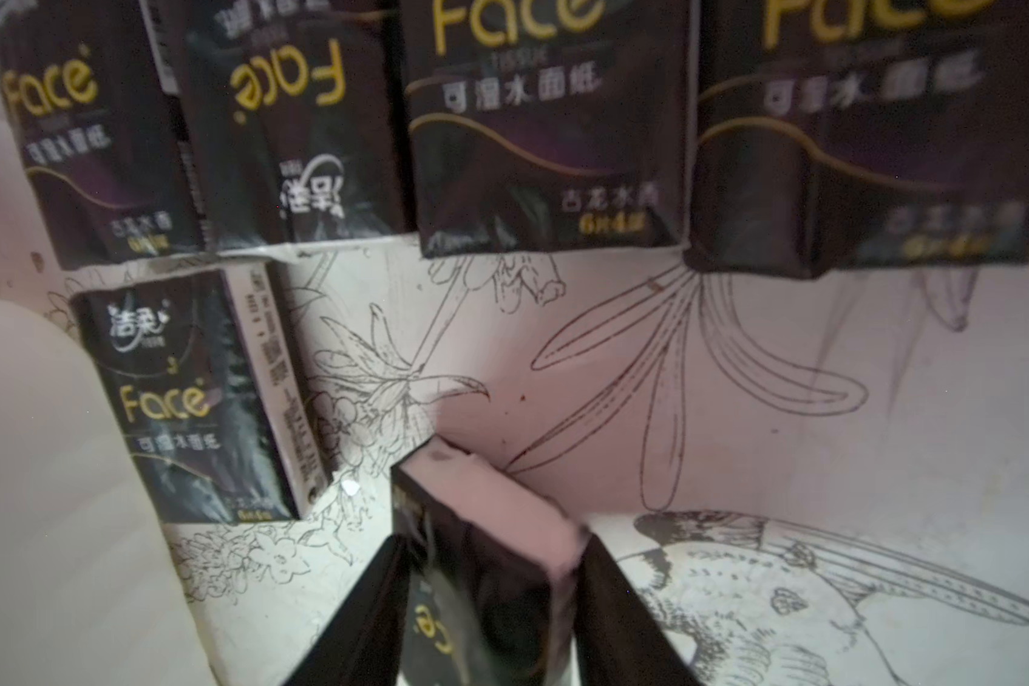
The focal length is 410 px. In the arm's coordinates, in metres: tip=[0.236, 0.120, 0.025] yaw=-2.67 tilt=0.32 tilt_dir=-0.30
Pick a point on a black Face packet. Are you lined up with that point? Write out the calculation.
Black Face packet: pixel (484, 606)
Going straight down, the gripper lands at: (492, 558)
Error right in the image ≈ 0.001 m
Error up in the image ≈ 0.000 m
Image right, in the arm's axes = (cos(yaw), sin(yaw)) = (cos(-2.67), sin(-2.67)) = (-0.891, -0.454)
Image up, in the arm's axes = (-sin(yaw), cos(yaw)) = (0.454, -0.891)
Move = error right × image right + error up × image up = 0.001 × (-0.891, -0.454) + 0.000 × (0.454, -0.891) = (-0.001, 0.000) m
Goal = tip + move = (0.236, 0.120) + (-0.001, 0.000) = (0.235, 0.120) m
Distance to move = √((-0.001)² + 0.000²) = 0.001 m
Lined up (within 0.02 m)? 0.001 < 0.02, so yes
